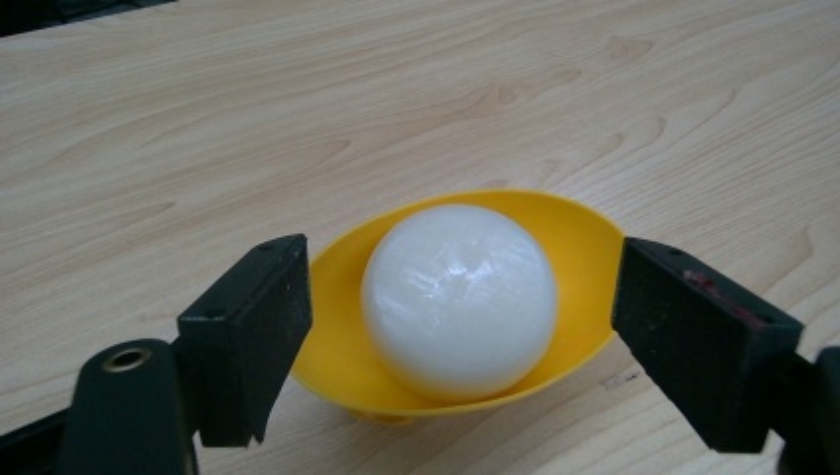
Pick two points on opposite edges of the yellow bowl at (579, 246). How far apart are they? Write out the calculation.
True size ≈ 7.7 cm
Edges: (437, 196), (478, 408)
Size in the image = √((478 − 437)² + (408 − 196)²) = 216 px
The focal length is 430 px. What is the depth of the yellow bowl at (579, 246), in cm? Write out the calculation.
Distance = focal length × true size / size in the image = 430 × 7.7 / 216 = 15.3 cm
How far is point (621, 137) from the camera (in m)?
0.259
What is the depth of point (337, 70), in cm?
27.8
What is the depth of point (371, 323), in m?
0.138
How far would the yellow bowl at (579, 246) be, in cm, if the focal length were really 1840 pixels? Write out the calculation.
Distance = focal length × true size / size in the image = 1840 × 7.7 / 216 = 65.6 cm
